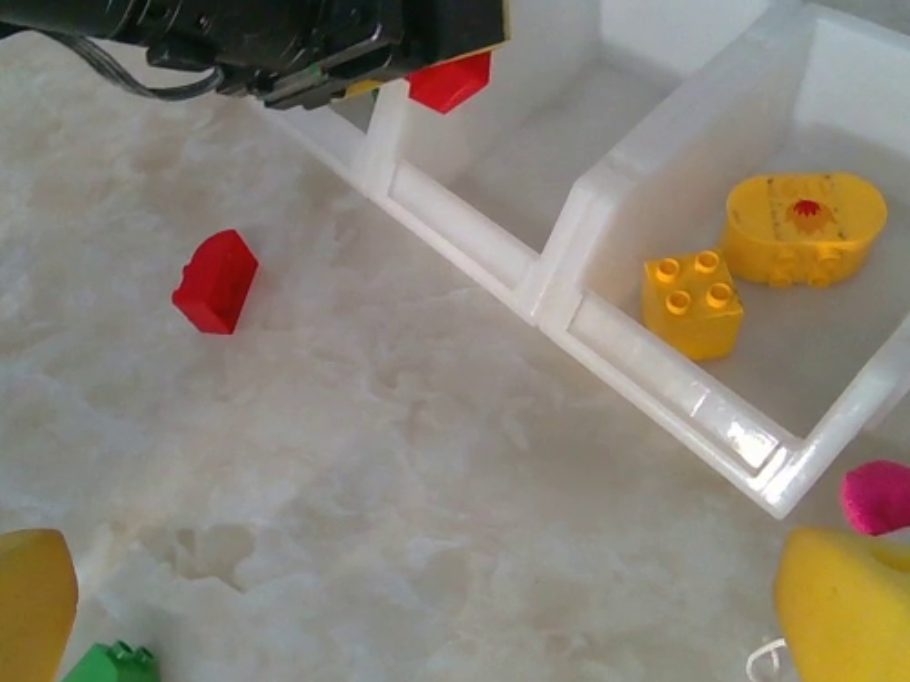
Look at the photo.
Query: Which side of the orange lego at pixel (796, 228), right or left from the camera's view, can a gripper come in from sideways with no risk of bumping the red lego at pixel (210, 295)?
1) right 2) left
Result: 1
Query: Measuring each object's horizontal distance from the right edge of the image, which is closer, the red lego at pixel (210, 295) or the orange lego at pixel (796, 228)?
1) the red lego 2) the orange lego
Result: 2
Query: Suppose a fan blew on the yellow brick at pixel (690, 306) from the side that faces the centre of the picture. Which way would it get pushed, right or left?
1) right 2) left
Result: 1
